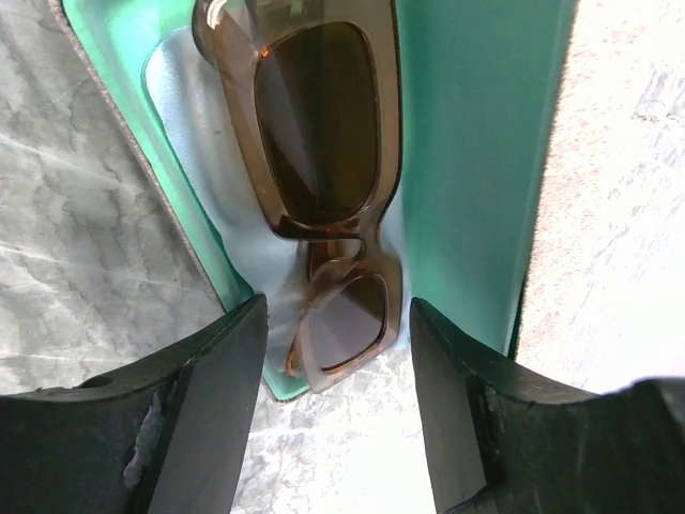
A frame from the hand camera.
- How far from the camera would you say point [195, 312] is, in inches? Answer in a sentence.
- The range from the camera to point [195, 312] is 5.9 inches.
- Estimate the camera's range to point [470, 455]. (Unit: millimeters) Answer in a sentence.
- The camera sees point [470, 455] at a depth of 71 millimeters.
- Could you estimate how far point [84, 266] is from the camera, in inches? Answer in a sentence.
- Relative to the camera, point [84, 266] sits at a depth of 4.8 inches.
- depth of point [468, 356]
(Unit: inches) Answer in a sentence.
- The depth of point [468, 356] is 3.6 inches.
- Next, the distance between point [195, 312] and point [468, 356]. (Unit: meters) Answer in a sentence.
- Between point [195, 312] and point [468, 356], the distance is 0.100 meters.
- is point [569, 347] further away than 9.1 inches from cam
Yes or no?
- yes
